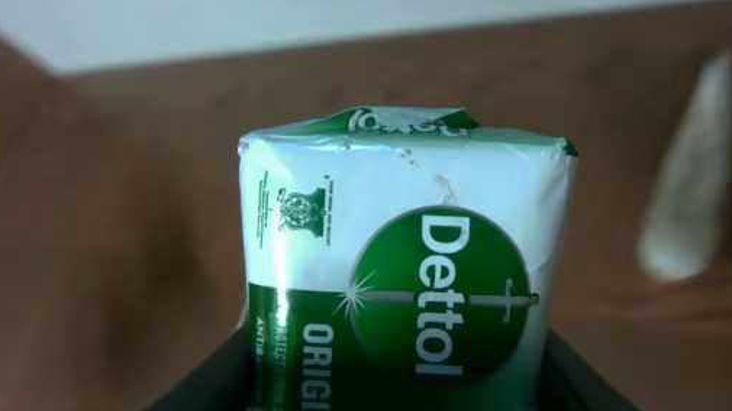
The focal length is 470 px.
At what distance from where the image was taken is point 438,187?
0.070m

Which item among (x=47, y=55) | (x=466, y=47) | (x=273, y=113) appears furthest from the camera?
(x=47, y=55)

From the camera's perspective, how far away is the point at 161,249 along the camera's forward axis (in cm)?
63.5

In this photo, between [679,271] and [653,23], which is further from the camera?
[653,23]

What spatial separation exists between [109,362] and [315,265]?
2.054ft

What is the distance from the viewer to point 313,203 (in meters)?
0.072

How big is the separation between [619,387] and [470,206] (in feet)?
1.193

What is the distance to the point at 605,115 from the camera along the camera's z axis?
44.8cm

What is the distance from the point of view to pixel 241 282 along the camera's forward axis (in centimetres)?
55.6

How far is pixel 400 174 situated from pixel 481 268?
1.9 centimetres

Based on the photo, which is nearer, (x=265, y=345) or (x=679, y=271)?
(x=265, y=345)

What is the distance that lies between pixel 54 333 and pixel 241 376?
2.342ft

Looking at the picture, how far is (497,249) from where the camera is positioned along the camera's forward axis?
7.0 cm

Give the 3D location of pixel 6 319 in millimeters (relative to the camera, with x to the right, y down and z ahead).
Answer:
(-511, 161, 709)

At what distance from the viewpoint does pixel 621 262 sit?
0.388 m

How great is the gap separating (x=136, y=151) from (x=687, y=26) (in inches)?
29.72

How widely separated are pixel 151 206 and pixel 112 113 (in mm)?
259

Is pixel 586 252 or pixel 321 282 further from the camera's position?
pixel 586 252

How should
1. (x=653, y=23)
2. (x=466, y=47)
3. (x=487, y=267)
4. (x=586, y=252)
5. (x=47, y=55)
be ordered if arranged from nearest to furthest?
(x=487, y=267) → (x=586, y=252) → (x=653, y=23) → (x=466, y=47) → (x=47, y=55)

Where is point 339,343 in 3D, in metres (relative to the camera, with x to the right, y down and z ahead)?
(-0.004, 0.021, 0.072)

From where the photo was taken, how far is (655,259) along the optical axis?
373 millimetres

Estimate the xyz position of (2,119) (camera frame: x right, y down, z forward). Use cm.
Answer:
(-70.0, -16.8, 94.2)

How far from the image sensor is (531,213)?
0.070 meters
